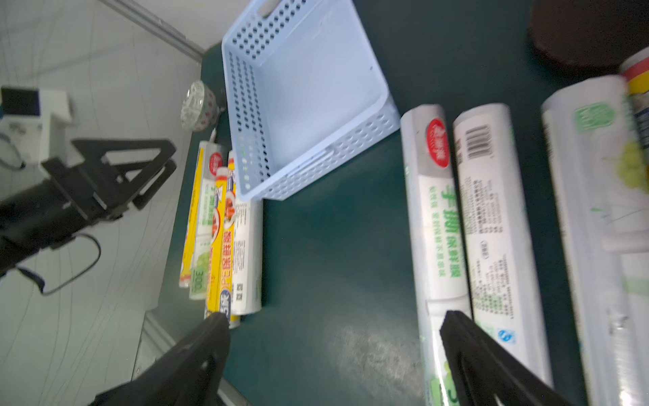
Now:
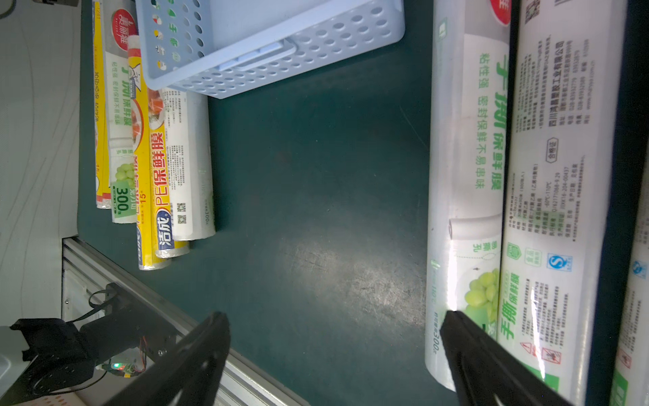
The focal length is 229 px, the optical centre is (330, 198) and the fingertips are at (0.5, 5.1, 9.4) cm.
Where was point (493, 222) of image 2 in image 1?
[459, 303]
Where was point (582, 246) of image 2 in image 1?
[519, 322]
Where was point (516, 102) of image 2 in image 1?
[462, 214]
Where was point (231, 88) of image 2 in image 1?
[290, 190]
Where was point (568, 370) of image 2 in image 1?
out of view
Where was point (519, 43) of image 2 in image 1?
[458, 176]
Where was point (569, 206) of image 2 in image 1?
[503, 290]
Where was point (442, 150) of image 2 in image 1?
[416, 248]
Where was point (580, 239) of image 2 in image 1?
[516, 317]
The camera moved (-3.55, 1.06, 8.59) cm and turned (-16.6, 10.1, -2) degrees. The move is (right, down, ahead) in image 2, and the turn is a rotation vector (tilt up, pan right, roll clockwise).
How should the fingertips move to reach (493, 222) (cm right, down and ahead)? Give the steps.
Match in image 1: (459, 303)
Lens distortion: small
Without the rotation = (459, 303) rotated by (16.6, -10.1, 2) degrees = (400, 229)
Disparity in x = 400 - 493 = -93 px
Pixels from centre = 400 - 330 = 70 px
Depth = (focal length * move right - pixels from centre * move ahead) / disparity = (229 * (-3.55) - 70 * 8.59) / (-93) = (-812.95 - 601.3) / (-93) = -1414.25 / (-93) = 15.2 cm
Right of the camera = (x - centre x) * depth / focal length = (493 - 330) * 15.2 / 229 = 10.8 cm
Down from the camera = (y - centre y) * depth / focal length = (222 - 198) * 15.2 / 229 = 1.6 cm
Offset = (right, down, depth) - fingertips = (10.8, 1.6, 15.2) - (0.5, 5.1, 9.4) = (10.3, -3.5, 5.8) cm
Between the fingers? no
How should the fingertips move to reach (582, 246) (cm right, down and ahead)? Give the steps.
Match in image 1: (519, 322)
Lens distortion: small
Without the rotation = (519, 322) rotated by (16.6, -10.1, 2) degrees = (443, 242)
Disparity in x = 443 - 582 = -139 px
Pixels from centre = 443 - 330 = 113 px
Depth = (focal length * move right - pixels from centre * move ahead) / disparity = (229 * (-3.55) - 113 * 8.59) / (-139) = (-812.95 - 970.67) / (-139) = -1783.62 / (-139) = 12.8 cm
Right of the camera ≈ 14.2 cm
Down from the camera ≈ 2.5 cm
Offset = (right, down, depth) - fingertips = (14.2, 2.5, 12.8) - (0.5, 5.1, 9.4) = (13.7, -2.6, 3.4) cm
Between the fingers? no
